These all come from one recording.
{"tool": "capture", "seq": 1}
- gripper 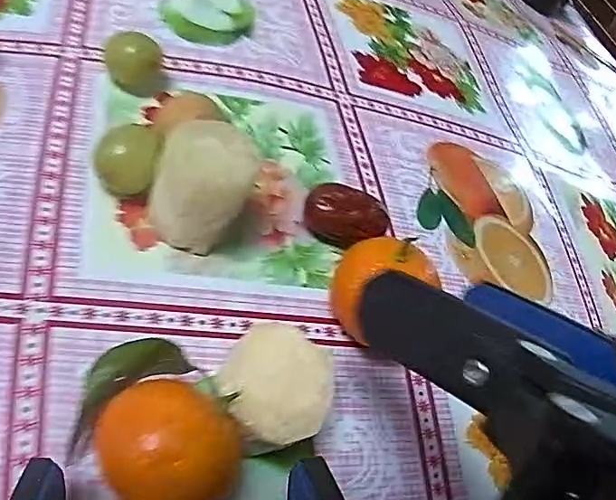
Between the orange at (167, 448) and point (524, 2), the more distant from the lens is point (524, 2).
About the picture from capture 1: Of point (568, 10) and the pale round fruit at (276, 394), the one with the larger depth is point (568, 10).
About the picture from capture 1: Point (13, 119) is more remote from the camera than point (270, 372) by 1.6 in.
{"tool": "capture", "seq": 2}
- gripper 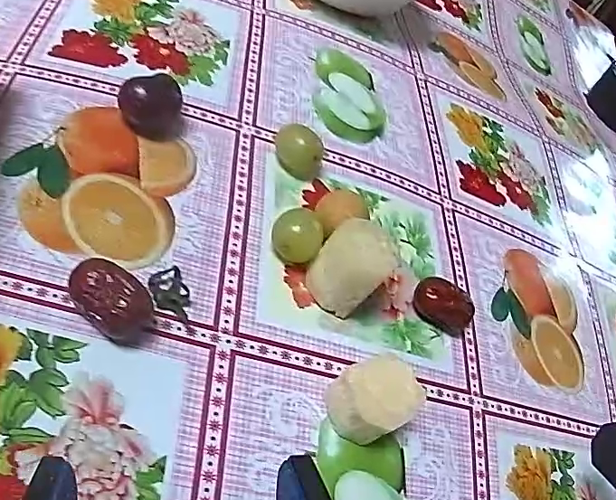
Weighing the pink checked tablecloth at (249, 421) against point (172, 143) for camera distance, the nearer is the pink checked tablecloth at (249, 421).
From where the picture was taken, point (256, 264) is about 9.2 in away.
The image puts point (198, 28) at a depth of 12.3 in.
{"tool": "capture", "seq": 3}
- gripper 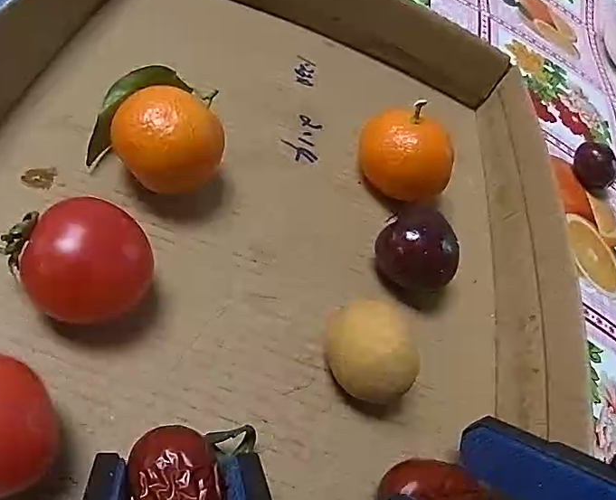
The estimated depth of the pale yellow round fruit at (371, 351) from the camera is 5.6 in.
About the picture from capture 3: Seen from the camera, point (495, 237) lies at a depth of 8.9 in.
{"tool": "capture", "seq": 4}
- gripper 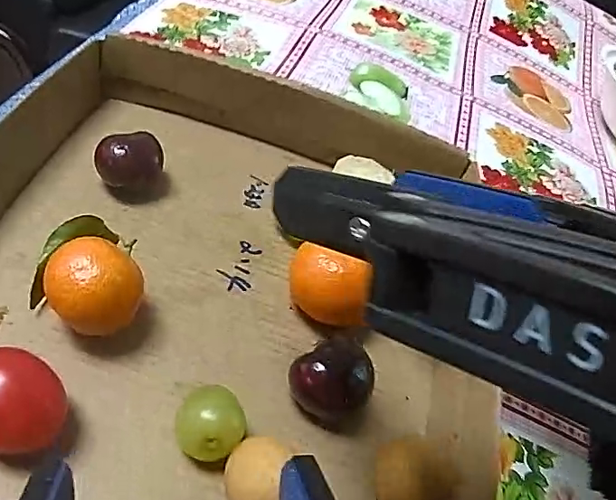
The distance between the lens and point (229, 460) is 6.0 in.
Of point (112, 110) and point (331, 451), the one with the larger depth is point (112, 110).
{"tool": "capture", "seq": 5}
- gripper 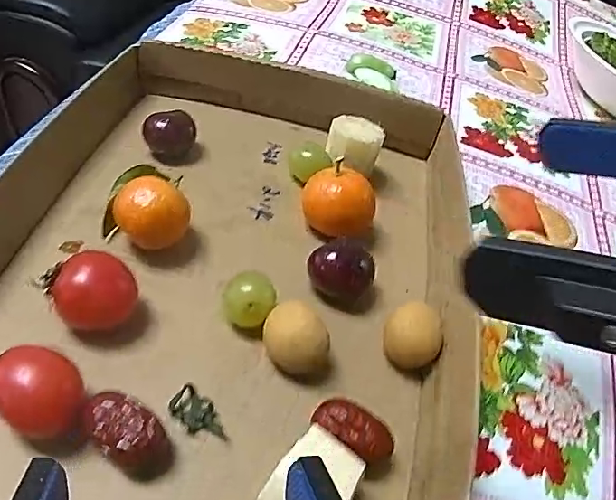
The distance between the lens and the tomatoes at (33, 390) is 6.2 in.
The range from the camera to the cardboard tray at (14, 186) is 9.1 in.
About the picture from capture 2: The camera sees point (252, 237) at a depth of 9.4 in.
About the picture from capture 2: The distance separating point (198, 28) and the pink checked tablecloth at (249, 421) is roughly 9.2 in.
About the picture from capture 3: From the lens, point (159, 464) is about 4.2 in away.
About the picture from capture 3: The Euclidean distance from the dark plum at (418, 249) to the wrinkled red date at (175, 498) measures 4.1 in.
